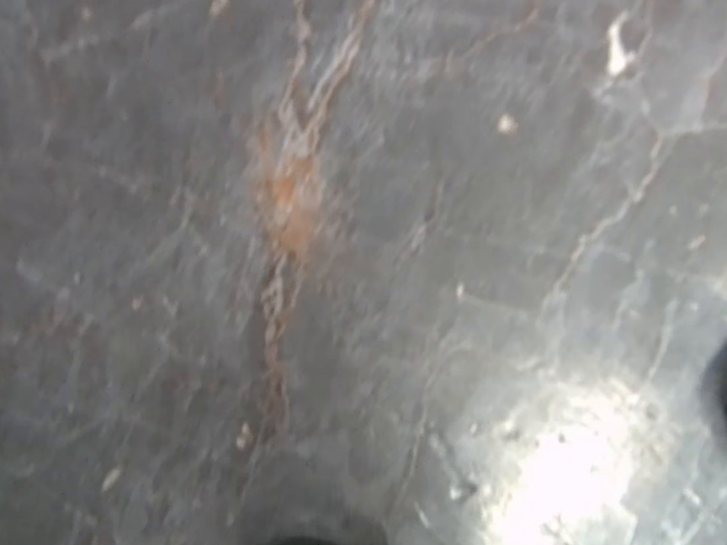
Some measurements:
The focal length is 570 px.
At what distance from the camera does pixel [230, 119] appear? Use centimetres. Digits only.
9
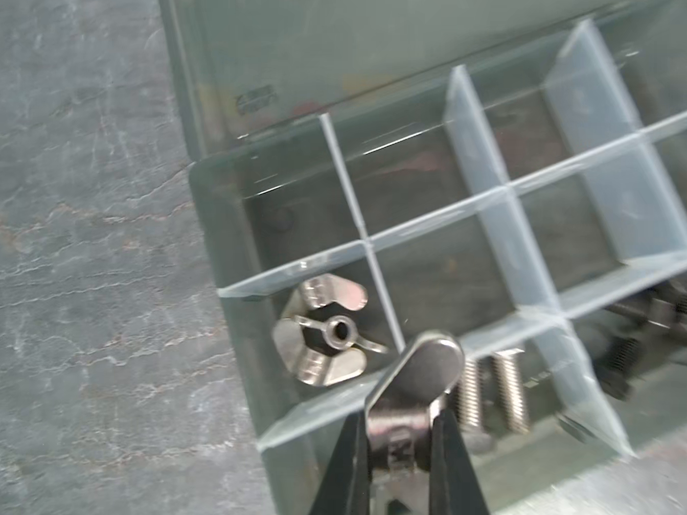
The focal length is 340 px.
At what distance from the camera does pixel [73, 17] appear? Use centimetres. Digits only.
27
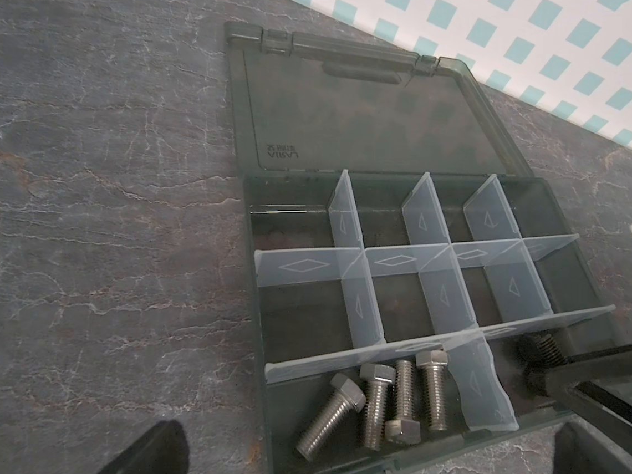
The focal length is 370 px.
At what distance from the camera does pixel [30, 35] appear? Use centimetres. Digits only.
35
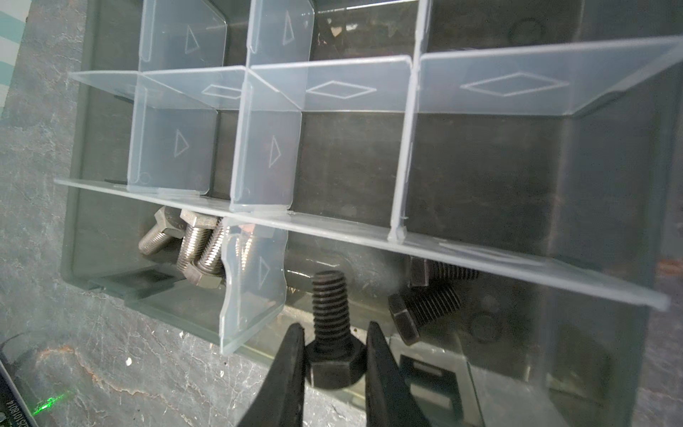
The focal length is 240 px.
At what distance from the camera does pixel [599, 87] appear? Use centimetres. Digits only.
9
